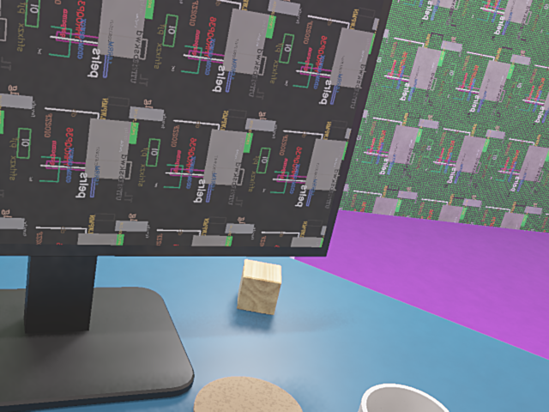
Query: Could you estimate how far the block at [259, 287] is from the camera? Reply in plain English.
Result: About 68.8 centimeters from the camera.
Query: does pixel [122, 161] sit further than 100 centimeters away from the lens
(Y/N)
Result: N
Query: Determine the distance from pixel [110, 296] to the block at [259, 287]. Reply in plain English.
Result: My estimate is 15.5 centimeters.
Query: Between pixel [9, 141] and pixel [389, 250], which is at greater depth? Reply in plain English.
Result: pixel [389, 250]
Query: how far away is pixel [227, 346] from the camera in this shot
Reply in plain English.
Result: The camera is 63.0 centimeters from pixel [227, 346].
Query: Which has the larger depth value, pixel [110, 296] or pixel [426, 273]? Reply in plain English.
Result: Pixel [426, 273] lies farther out.
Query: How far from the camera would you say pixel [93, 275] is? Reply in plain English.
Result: It's roughly 56.9 centimeters from the lens.
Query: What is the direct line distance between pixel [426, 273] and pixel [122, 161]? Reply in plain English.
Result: roughly 230.2 centimeters
